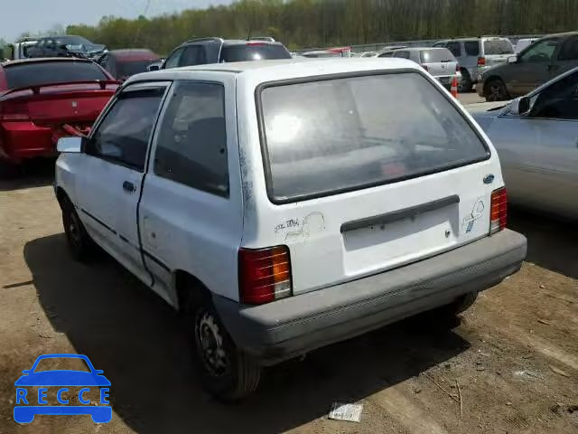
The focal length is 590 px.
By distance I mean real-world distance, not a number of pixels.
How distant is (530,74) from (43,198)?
35.8 feet

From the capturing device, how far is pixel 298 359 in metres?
3.04

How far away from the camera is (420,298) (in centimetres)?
284

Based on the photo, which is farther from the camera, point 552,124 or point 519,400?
point 552,124

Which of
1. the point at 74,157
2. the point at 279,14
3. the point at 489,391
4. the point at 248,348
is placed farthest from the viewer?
the point at 279,14

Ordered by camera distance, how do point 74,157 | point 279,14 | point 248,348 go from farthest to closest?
point 279,14 → point 74,157 → point 248,348

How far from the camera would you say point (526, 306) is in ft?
12.9

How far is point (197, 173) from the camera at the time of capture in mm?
2947

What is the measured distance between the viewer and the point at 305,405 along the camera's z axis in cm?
301

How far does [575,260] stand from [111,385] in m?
3.56

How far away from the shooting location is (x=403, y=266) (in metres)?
2.88

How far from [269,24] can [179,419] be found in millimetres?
50036

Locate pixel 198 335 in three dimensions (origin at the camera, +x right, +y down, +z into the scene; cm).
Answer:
(-48, 63, 312)

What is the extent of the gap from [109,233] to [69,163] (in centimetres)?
109

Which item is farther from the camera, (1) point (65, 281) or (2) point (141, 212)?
(1) point (65, 281)

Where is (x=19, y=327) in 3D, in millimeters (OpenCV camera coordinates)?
(-1847, 758, 4012)

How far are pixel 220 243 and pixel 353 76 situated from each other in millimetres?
1170

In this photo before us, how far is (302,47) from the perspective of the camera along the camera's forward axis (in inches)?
1901

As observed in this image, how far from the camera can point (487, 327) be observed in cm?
367

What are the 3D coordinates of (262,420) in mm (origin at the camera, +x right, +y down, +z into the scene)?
(-133, 1015, 2920)

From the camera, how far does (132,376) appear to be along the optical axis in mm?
3363

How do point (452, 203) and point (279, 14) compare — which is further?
point (279, 14)

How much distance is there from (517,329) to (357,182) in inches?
64.4
